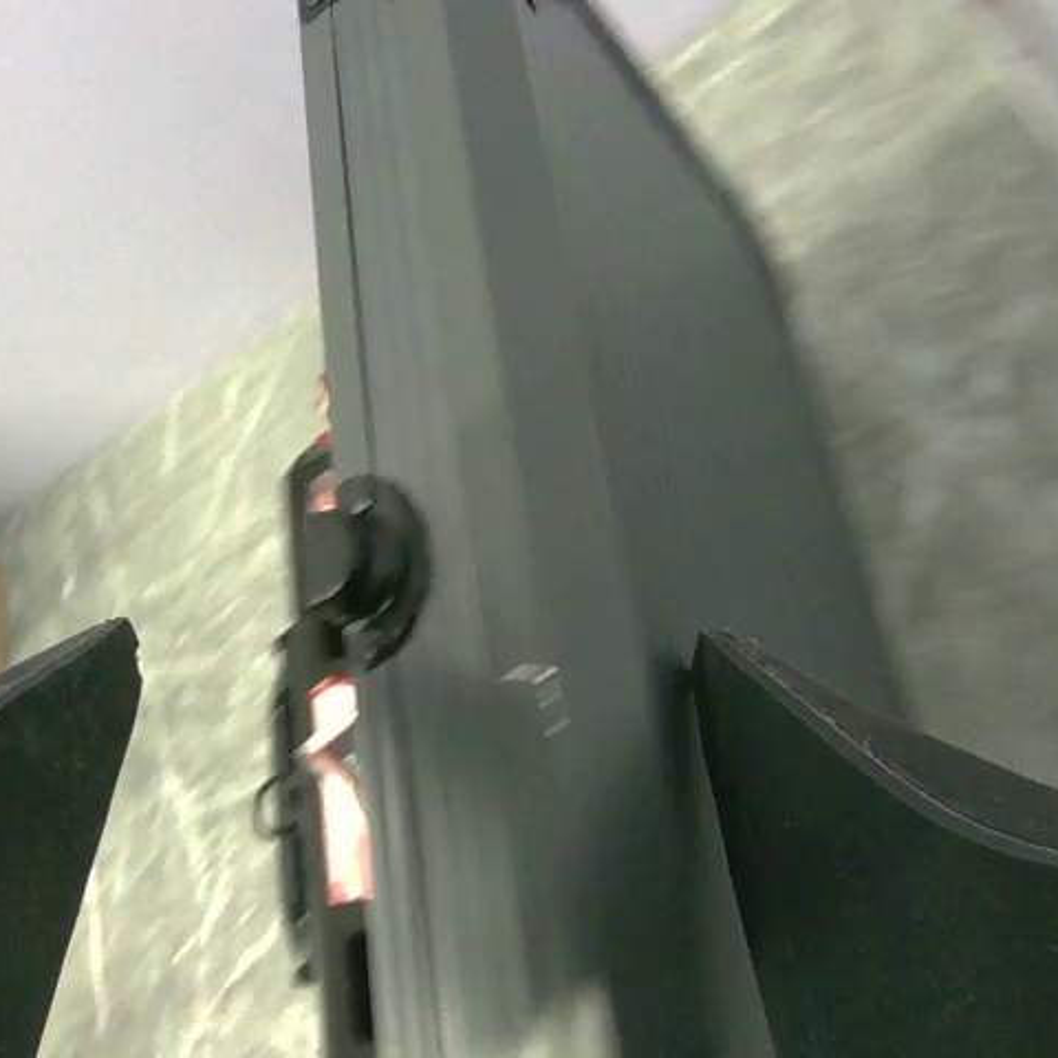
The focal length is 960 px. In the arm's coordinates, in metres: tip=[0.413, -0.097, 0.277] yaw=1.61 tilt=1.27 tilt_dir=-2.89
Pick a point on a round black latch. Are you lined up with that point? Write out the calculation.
Round black latch: at (362, 538)
Spot straight below the gripper: (410, 644)
Error right in the image ≈ 0.006 m (measured in the arm's xy plane; from this camera angle, the point appears left of the landing spot)
Error up in the image ≈ 0.011 m
Image right, in the arm's axes = (cos(yaw), sin(yaw)) = (cos(1.61), sin(1.61)) = (-0.039, 0.999)
Image up, in the arm's axes = (-sin(yaw), cos(yaw)) = (-0.999, -0.039)
Move = error right * image right + error up * image up = 0.006 * (-0.039, 0.999) + 0.011 * (-0.999, -0.039) = (-0.011, 0.006) m
New position = tip + move = (0.413, -0.097) + (-0.011, 0.006) = (0.402, -0.091) m
Distance to move = sqrt((-0.011)^2 + 0.006^2) = 0.013 m
Lined up (within 0.02 m)? 0.013 < 0.02, so yes
